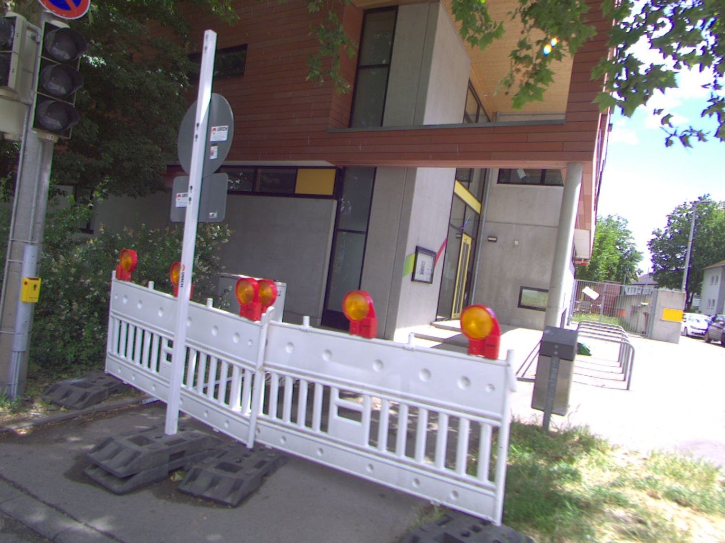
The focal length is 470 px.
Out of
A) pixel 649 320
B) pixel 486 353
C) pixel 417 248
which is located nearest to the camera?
pixel 486 353

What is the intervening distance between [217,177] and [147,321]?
1713mm

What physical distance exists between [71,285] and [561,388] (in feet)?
16.8

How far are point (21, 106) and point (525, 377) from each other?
7585 millimetres

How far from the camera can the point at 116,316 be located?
4524mm

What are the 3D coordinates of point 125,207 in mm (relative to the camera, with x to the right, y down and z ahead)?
(-7464, -1938, 14861)

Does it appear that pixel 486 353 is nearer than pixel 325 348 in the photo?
Yes

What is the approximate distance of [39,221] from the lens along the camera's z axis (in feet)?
12.9

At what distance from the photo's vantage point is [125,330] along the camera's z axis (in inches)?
176

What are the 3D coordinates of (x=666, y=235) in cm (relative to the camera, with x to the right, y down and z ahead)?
(4141, -476, 6374)

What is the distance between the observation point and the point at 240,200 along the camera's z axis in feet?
40.2

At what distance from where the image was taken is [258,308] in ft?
11.4

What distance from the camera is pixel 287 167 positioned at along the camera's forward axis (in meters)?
11.6

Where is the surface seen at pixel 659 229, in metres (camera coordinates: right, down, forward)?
(41.40, -5.60, 65.31)

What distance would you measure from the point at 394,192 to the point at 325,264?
222 cm

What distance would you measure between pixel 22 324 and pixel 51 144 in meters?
1.47

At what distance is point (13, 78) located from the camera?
145 inches

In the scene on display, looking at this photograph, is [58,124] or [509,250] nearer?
[58,124]

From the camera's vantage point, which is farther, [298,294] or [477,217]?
[477,217]

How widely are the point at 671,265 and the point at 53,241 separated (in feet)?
238

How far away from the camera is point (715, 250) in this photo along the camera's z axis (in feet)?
195

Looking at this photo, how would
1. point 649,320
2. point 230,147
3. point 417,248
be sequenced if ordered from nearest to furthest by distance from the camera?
point 230,147 < point 417,248 < point 649,320

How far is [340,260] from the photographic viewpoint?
431 inches
